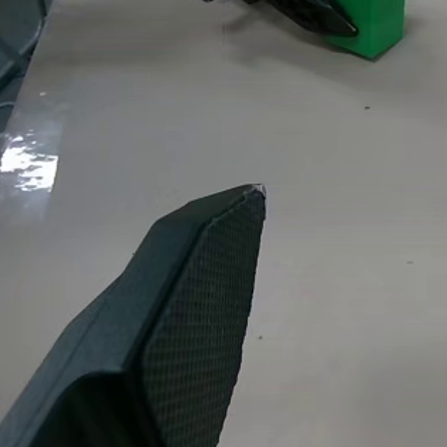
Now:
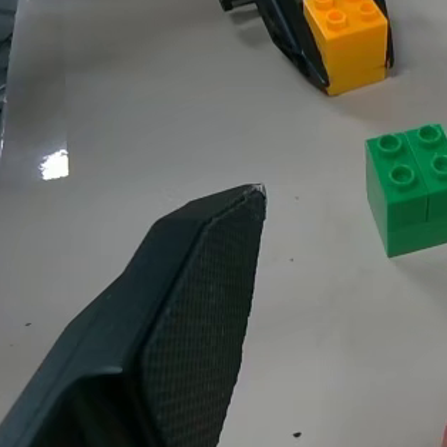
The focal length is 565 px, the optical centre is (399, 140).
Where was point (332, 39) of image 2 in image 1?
moved
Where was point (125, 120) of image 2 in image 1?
[121, 142]
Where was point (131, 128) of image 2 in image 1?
[125, 152]
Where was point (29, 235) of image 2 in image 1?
[1, 256]
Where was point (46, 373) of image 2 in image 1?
on the gripper
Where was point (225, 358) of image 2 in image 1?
on the gripper
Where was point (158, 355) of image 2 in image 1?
on the gripper
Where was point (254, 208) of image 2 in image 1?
on the gripper
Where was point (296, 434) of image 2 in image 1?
out of view
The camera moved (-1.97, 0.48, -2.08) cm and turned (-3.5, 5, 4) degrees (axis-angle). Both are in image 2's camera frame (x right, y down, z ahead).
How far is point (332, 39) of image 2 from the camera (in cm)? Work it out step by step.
Match in image 1: it moved, so can't triangulate
Depth by eye ≈ 24.2 cm
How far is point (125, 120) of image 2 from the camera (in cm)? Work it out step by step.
Match in image 1: (121, 142)
Lens distortion: small
With the camera's turn undone = (121, 142) rotated by (3.5, -5, -4) degrees = (56, 129)
Parallax in x = 56 − 125 = -69 px
Pixels from centre = 56 − 399 = -343 px
Depth = (focal length × move right − pixels from centre × move ahead) / parallax = (565 × (-1.97) − (-343) × (-2.08)) / (-69) = (-1113.05 − 713.44) / (-69) = -1826.49 / (-69) = 26.5 cm
